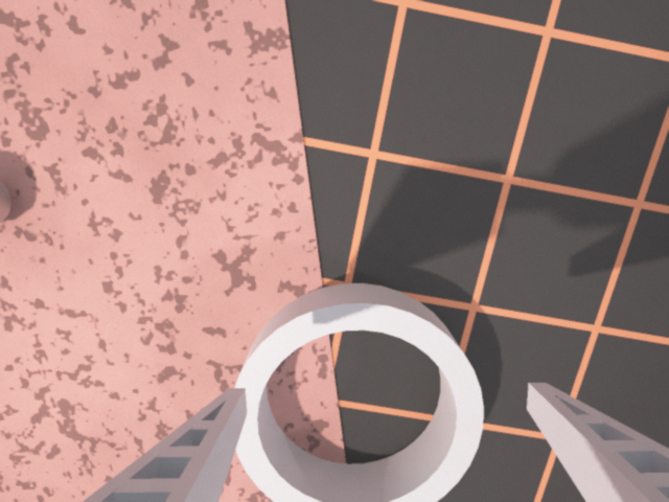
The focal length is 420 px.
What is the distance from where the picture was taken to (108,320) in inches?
6.94

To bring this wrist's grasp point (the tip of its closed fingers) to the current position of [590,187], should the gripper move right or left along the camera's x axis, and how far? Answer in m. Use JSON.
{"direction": "right", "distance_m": 0.087}

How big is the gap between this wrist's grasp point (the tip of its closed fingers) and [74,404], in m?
0.148

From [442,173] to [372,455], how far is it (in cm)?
13.0

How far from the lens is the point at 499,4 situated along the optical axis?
15.2 cm

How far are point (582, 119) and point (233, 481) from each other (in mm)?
213

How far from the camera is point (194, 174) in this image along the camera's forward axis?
0.535ft

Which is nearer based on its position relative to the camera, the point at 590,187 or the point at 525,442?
the point at 590,187

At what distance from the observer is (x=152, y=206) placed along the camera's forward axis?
0.166 m

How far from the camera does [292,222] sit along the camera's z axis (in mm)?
168

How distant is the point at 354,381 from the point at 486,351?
2.30 inches

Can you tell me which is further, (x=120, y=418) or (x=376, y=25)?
(x=120, y=418)

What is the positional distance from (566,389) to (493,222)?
0.275 feet

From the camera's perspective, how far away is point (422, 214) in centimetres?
16.9

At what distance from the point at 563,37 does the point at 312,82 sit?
0.308ft

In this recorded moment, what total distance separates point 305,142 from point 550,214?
10.1cm

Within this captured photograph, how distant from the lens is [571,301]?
0.582ft

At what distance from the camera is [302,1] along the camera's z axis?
151 millimetres

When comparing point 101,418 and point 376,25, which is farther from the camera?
point 101,418

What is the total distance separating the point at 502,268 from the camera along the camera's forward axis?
174 millimetres

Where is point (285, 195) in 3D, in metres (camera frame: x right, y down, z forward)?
(-0.019, -0.022, 0.165)

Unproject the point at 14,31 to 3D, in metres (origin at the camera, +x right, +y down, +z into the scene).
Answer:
(-0.115, -0.079, 0.152)

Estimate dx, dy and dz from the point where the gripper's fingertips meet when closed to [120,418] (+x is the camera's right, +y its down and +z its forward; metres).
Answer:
(-0.108, 0.034, 0.072)

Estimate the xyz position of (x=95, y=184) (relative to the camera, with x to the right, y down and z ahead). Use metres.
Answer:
(-0.093, -0.026, 0.164)

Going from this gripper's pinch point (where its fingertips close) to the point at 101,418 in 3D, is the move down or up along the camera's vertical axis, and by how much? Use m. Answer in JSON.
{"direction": "down", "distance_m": 0.034}
